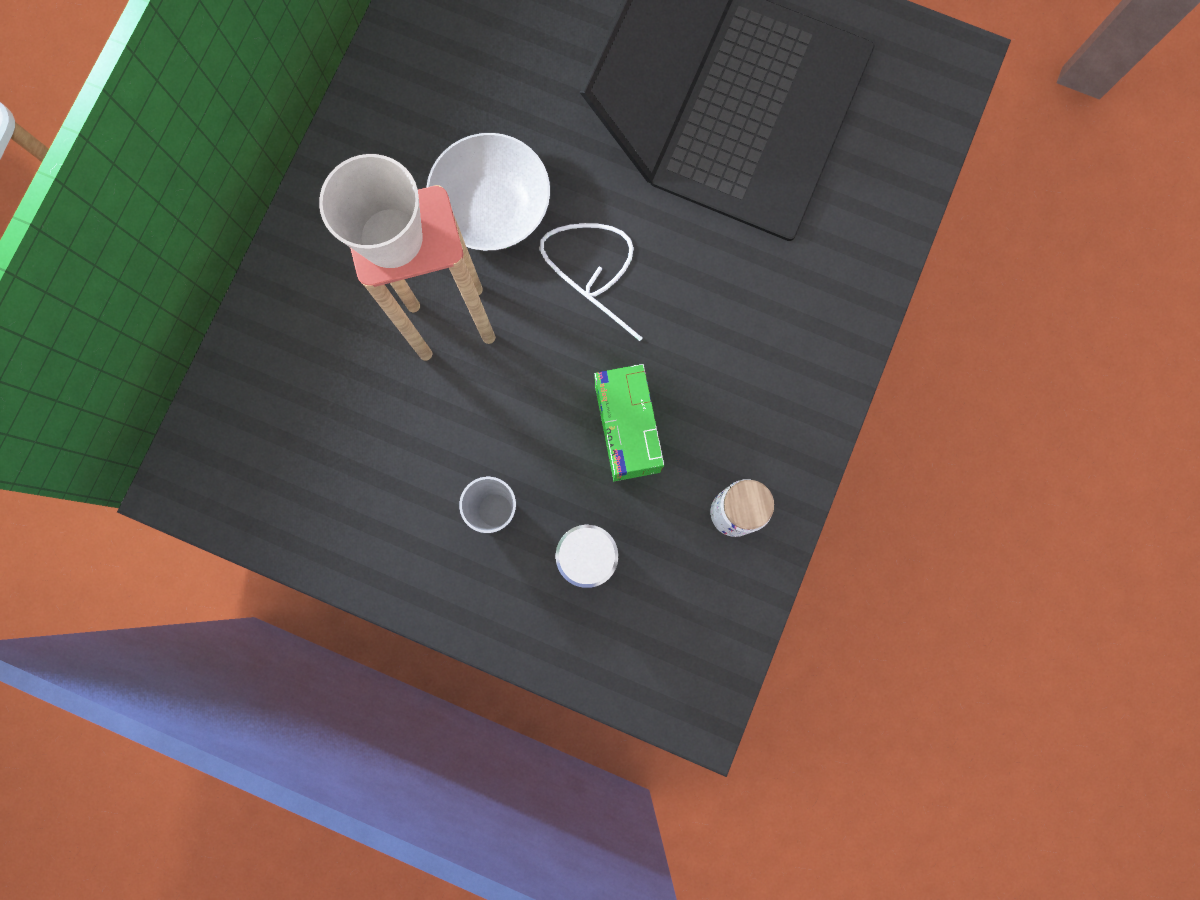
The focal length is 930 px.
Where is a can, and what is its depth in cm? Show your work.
Pixel: (586, 556)
Opposite edges: (587, 525), (587, 587)
Size in the image = 587 - 525 = 62 px
Actual size ≈ 7.2 cm
Depth = focal length * actual size / size in the image = 930 * 7.2 / 62 = 108.0 cm
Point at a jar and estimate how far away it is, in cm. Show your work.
Pixel: (742, 508)
Opposite edges: (730, 485), (753, 531)
Size in the image = sqrt((753 - 730)^2 + (531 - 485)^2) = 51 px
Actual size ≈ 5.9 cm
Depth = focal length * actual size / size in the image = 930 * 5.9 / 51 = 107.6 cm
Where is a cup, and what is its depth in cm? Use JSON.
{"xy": [487, 504], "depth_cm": 121.0}
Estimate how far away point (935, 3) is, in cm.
210.8
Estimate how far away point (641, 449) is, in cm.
114.7
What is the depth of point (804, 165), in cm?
127.0
